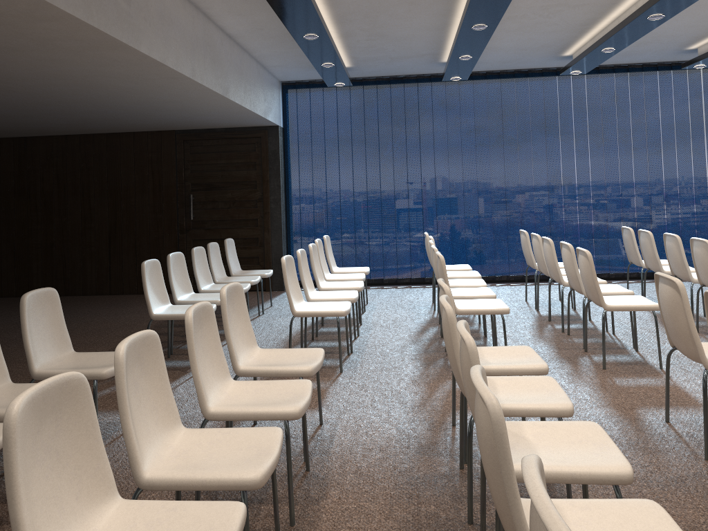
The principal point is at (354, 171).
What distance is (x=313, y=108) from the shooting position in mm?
9219

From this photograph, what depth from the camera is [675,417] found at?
11.8 feet

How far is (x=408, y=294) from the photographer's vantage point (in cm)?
830

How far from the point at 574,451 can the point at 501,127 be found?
7.19 metres

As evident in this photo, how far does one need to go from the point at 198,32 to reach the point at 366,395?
11.4 ft

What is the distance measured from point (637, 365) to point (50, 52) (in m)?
4.92

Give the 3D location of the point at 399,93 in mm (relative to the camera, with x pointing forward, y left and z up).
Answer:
(9141, -683, 1180)

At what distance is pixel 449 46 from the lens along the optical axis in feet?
24.3

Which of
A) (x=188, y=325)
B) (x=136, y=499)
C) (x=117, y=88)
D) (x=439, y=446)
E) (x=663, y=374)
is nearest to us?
(x=136, y=499)

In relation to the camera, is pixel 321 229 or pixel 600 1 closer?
pixel 600 1

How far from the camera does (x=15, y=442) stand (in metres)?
1.52

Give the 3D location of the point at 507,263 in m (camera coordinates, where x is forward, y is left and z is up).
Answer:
(8.94, -2.26, -1.35)

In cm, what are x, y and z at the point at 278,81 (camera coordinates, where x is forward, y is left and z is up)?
(913, 114, 136)

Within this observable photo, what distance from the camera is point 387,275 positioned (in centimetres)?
905

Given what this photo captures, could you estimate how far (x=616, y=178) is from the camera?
885 centimetres

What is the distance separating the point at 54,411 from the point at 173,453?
65 centimetres

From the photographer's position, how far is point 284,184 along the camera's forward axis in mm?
9304

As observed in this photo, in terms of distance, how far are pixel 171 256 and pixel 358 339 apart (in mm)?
1941

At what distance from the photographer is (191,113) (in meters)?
7.43

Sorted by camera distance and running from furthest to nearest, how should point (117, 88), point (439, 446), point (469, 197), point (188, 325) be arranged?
1. point (469, 197)
2. point (117, 88)
3. point (439, 446)
4. point (188, 325)

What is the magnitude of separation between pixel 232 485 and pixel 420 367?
3.01 m

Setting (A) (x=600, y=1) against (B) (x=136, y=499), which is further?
(A) (x=600, y=1)

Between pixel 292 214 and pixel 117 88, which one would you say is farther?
pixel 292 214
